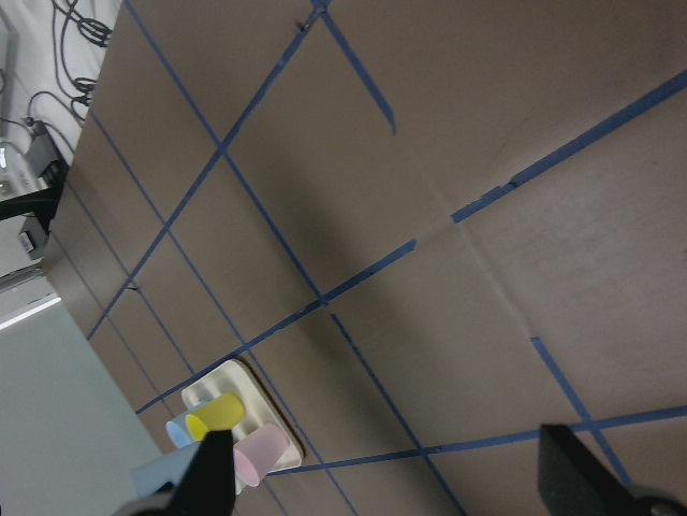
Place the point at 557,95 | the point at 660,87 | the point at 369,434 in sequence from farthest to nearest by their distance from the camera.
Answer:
1. the point at 369,434
2. the point at 557,95
3. the point at 660,87

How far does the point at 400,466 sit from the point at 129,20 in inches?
28.04

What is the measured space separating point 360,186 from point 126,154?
474 millimetres

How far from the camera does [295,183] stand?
1.959ft

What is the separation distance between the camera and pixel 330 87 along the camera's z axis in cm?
50.7

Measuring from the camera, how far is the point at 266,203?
64.7 cm

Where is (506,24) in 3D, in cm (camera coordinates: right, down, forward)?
(12.3, -17.9, 38.1)

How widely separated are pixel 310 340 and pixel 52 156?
3.370 ft

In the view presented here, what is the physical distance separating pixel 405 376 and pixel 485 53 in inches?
15.14

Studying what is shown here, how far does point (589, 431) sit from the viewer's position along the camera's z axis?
0.487 m

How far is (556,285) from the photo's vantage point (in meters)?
0.445

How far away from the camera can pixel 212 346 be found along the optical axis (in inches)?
35.87

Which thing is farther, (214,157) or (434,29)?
(214,157)

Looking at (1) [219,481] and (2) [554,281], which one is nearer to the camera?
(1) [219,481]

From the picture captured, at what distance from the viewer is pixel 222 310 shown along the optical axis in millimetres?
832

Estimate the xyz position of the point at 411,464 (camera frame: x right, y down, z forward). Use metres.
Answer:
(0.091, 0.284, 0.687)

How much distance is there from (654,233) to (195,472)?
380 millimetres

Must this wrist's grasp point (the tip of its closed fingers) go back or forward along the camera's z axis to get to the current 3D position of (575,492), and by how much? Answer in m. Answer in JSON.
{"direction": "back", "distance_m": 0.039}

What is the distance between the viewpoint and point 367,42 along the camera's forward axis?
46.0 cm

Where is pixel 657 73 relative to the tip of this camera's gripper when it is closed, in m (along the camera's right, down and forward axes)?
(0.199, -0.182, 0.175)

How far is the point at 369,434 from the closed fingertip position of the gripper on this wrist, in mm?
594

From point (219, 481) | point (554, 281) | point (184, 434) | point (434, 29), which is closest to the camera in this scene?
point (219, 481)

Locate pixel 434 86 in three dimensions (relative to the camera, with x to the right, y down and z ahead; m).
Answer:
(0.078, -0.150, 0.438)

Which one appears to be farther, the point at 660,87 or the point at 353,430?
the point at 353,430

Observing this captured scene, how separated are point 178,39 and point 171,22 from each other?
22mm

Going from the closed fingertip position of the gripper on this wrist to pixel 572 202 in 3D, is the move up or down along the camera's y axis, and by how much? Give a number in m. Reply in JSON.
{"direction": "up", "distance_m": 0.103}

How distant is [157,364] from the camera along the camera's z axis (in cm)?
111.4
